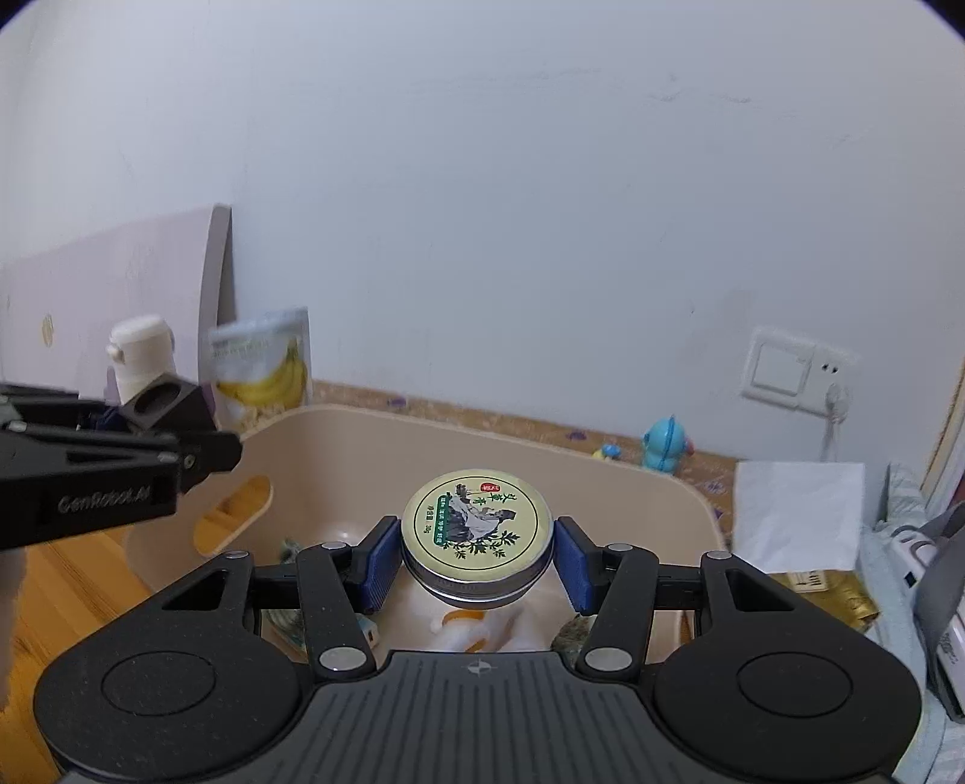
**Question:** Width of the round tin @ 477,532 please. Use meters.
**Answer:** 0.044 meters

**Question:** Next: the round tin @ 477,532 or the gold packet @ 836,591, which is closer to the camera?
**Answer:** The round tin

